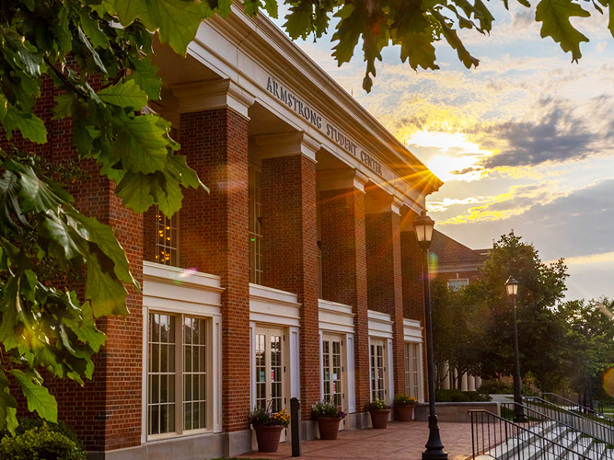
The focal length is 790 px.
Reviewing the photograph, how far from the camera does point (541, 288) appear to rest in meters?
38.5

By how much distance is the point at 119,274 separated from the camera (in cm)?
300

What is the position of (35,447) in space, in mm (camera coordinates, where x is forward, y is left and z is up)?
(12682, 4358, -3494)

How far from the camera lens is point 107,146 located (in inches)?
131

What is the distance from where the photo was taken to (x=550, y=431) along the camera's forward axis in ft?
88.0

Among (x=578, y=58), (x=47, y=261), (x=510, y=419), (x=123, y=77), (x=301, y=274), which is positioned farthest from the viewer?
(x=510, y=419)

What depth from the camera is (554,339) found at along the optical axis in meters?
37.8

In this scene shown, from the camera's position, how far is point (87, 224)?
9.56 feet

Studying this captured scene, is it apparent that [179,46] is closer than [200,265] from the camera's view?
Yes

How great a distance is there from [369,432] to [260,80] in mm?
11636

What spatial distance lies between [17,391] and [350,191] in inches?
607

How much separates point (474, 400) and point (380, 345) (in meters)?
7.33

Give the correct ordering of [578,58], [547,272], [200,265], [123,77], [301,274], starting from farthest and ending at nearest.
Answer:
1. [547,272]
2. [301,274]
3. [200,265]
4. [123,77]
5. [578,58]

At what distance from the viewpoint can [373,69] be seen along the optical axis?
2964 millimetres

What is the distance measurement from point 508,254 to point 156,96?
123 feet

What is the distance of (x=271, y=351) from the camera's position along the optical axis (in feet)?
70.7

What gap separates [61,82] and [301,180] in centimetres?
1947

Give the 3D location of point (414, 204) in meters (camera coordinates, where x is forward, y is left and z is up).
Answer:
(35.64, -4.87, 1.14)

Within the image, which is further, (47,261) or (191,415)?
(191,415)

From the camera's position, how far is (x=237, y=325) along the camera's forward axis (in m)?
19.1

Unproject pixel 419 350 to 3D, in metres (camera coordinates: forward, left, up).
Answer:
(36.01, -5.13, -5.48)

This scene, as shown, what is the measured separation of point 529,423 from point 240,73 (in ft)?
52.1

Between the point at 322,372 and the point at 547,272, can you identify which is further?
the point at 547,272
